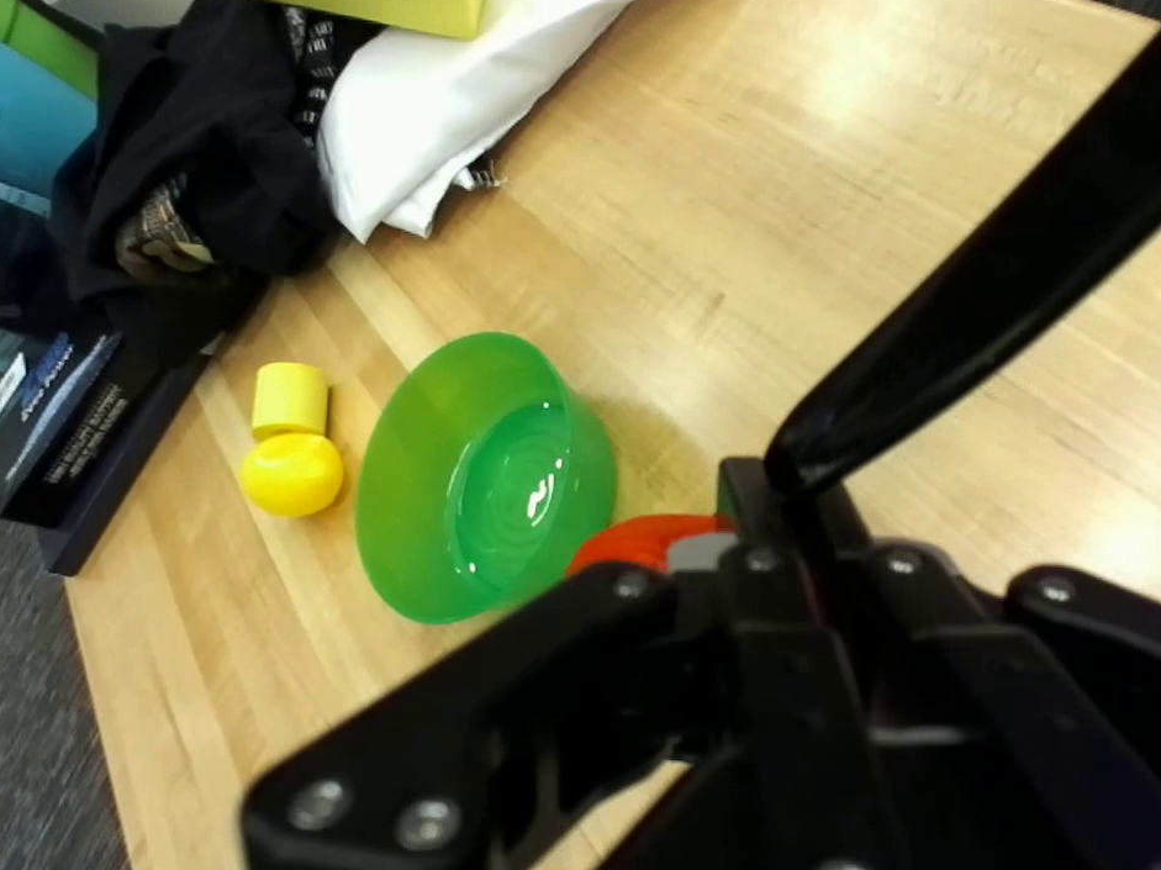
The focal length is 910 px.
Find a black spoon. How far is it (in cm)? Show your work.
Pixel: (1050, 228)
Edge pixels: (1023, 179), (1116, 268)
Span in pixels = sqrt((1116 - 1023)**2 + (268 - 179)**2) = 129 px
Real span ~ 1.4 cm
Depth = focal length * real span / span in pixels = 910 * 1.4 / 129 = 9.9 cm
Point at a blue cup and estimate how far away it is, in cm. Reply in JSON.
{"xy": [9, 111], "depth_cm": 57.6}
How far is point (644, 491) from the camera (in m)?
0.37
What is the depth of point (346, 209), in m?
0.50
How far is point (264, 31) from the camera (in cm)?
52.0
